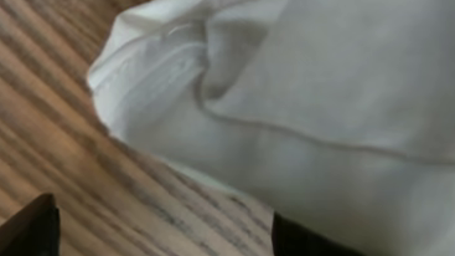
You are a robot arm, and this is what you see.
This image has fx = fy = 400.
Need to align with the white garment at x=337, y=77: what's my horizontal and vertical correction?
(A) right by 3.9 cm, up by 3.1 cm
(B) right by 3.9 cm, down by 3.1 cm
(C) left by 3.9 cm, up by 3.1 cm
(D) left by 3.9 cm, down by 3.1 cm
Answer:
(A) right by 3.9 cm, up by 3.1 cm
